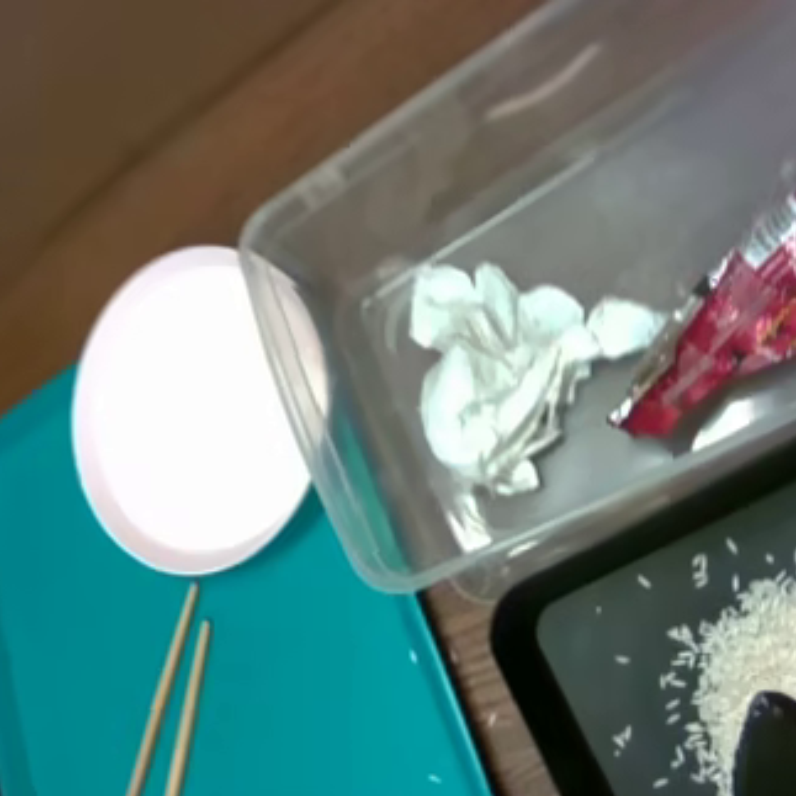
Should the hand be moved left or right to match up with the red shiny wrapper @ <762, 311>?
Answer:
right
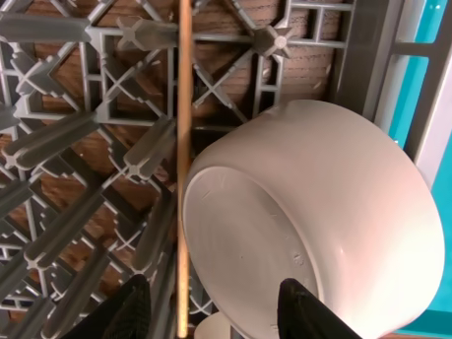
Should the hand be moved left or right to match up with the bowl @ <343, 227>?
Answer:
right
